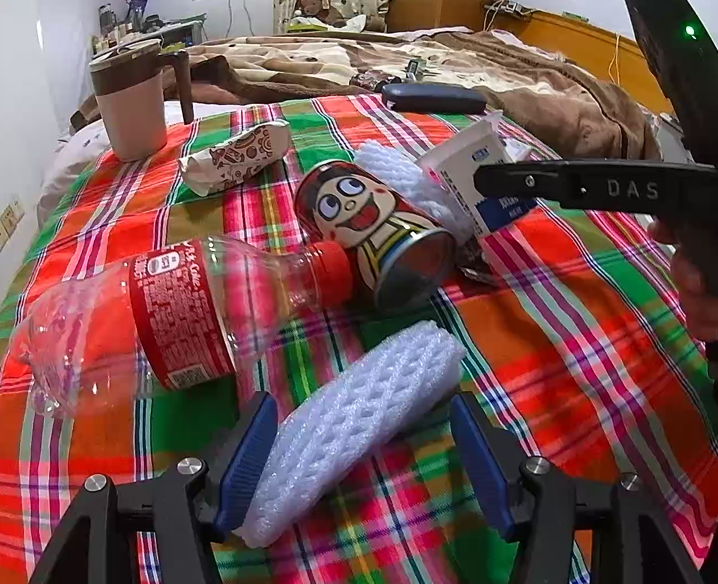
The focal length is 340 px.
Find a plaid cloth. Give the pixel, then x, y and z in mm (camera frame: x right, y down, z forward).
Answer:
(565, 318), at (120, 14, 174)

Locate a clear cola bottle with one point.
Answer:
(163, 306)

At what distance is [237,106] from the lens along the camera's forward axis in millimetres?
619

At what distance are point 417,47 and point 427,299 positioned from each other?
1617mm

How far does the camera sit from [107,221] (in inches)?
8.92

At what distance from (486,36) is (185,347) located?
2.153m

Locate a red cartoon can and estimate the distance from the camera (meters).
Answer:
(377, 229), 0.150 meters

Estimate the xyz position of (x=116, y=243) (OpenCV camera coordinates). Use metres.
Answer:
(-0.178, -0.037, 0.205)

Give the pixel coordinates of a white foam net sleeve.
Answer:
[354,425]

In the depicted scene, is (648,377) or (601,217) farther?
(601,217)

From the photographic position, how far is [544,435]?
126 mm

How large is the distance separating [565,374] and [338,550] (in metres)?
0.134

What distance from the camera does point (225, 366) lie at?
0.122 meters

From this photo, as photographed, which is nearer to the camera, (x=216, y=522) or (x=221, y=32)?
(x=216, y=522)

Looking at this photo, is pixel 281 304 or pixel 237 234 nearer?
pixel 281 304

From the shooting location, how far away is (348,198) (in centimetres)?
16.3

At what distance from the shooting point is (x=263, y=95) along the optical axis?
595mm

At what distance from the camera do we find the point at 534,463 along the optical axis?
0.231 ft

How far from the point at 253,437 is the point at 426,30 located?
7.404 ft

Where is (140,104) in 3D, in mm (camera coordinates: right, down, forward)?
(-237, -206, 277)

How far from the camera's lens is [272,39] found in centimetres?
123.1
